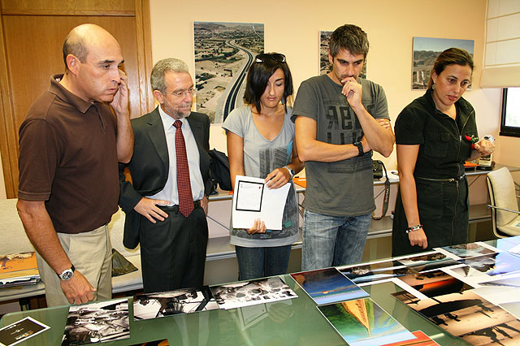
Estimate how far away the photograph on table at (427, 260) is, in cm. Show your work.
Endpoints: (397, 259), (458, 263)
Real size ~ 25.6 cm
Size in the image = sqrt((458 - 397)**2 + (263 - 259)**2) = 61 px
Focal length ~ 400 px
Depth = focal length * real size / size in the image = 400 * 25.6 / 61 = 167.9 cm
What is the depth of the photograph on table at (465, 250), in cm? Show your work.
Endpoints: (441, 252), (491, 246)
Real size ~ 22.4 cm
Size in the image = sqrt((491 - 441)**2 + (252 - 246)**2) = 50 px
Depth = focal length * real size / size in the image = 400 * 22.4 / 50 = 179.2 cm
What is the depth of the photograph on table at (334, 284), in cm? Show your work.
Endpoints: (291, 275), (369, 295)
Real size ~ 29.2 cm
Size in the image = sqrt((369 - 291)**2 + (295 - 275)**2) = 81 px
Depth = focal length * real size / size in the image = 400 * 29.2 / 81 = 144.2 cm
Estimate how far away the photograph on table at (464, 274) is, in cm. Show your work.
Endpoints: (443, 269), (490, 277)
Real size ~ 18.6 cm
Size in the image = sqrt((490 - 443)**2 + (277 - 269)**2) = 48 px
Depth = focal length * real size / size in the image = 400 * 18.6 / 48 = 155.0 cm
